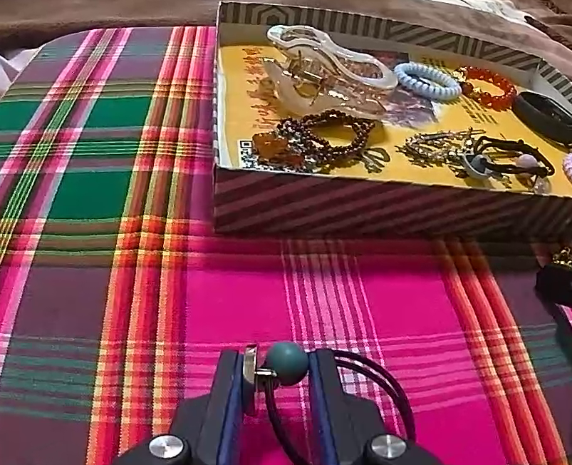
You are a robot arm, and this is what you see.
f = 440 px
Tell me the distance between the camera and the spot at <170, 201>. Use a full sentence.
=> From the viewpoint of this photo, the spot at <170, 201> is 0.197 m away.
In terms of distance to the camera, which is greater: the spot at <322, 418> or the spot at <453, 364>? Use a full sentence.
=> Between the spot at <322, 418> and the spot at <453, 364>, the more distant from the lens is the spot at <453, 364>.
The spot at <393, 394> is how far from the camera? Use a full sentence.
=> In camera coordinates, the spot at <393, 394> has a depth of 0.141 m.
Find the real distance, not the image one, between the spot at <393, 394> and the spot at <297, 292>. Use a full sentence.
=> From the spot at <393, 394> to the spot at <297, 292> it is 0.055 m.
